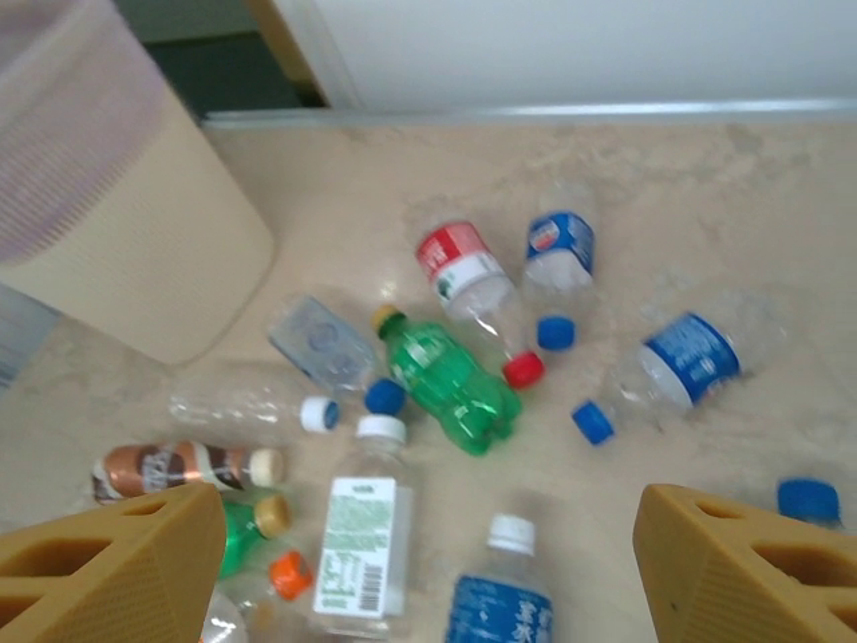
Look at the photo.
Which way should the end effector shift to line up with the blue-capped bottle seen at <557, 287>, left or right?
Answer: From what I can see, right.
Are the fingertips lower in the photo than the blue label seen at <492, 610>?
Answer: No.
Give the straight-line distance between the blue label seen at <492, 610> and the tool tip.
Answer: About 25.9 cm straight-line.
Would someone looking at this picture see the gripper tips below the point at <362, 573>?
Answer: No.
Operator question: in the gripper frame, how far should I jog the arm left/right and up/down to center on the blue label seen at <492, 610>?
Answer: Aligning the claw with the blue label seen at <492, 610> in the gripper frame takes 3.7 cm to the right and 22.0 cm down.
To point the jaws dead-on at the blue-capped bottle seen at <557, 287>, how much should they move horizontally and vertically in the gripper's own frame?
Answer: Go 10.3 cm to the right and 9.8 cm down.
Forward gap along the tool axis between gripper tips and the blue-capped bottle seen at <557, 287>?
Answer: That'd be 32.7 cm.
